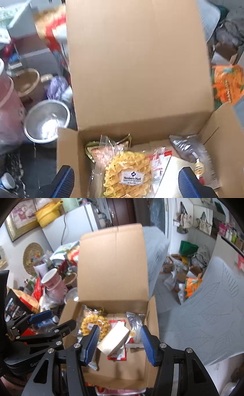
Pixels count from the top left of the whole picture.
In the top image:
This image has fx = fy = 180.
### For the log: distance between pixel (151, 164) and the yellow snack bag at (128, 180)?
77 mm

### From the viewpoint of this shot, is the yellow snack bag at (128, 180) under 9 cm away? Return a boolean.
false

